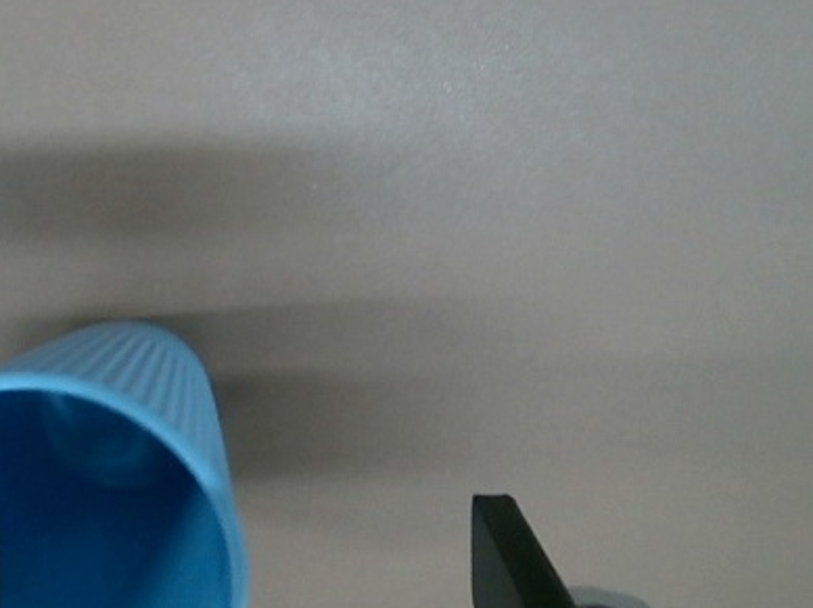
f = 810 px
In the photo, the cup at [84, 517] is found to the left of the gripper.
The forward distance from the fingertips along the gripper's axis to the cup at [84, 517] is 0.066 m.
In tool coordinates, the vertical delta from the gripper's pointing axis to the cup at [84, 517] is 0.034 m down.
